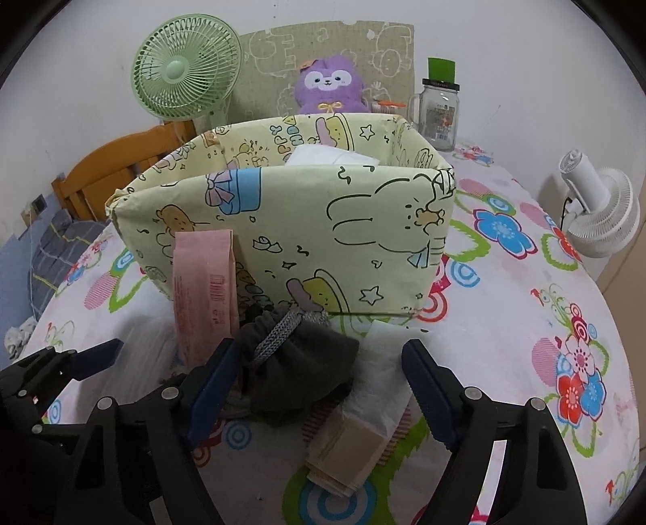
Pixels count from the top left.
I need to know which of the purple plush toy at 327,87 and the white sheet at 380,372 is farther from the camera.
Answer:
purple plush toy
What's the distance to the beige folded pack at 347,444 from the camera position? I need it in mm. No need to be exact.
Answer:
95
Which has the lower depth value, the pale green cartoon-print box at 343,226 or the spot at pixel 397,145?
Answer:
pale green cartoon-print box at 343,226
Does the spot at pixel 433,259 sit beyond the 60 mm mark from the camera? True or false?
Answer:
True
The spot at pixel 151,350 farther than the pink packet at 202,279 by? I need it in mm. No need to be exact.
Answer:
36
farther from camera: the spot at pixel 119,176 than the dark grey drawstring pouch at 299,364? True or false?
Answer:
True
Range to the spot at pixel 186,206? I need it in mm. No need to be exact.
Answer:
102
